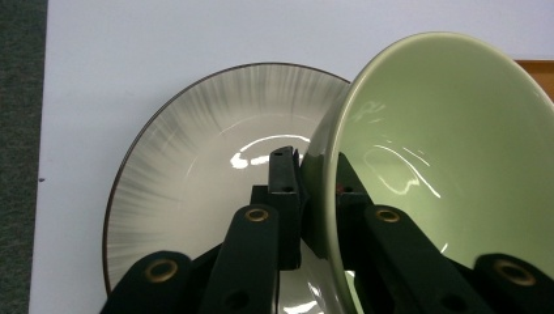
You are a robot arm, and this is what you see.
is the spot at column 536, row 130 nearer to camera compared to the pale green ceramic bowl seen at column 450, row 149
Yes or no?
yes
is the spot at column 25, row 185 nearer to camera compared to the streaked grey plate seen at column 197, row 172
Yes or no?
no
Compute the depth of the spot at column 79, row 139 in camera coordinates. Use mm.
~152 mm
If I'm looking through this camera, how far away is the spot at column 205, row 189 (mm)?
~156 mm
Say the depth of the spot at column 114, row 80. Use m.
~0.166 m
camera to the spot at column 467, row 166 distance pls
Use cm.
~16.5 cm
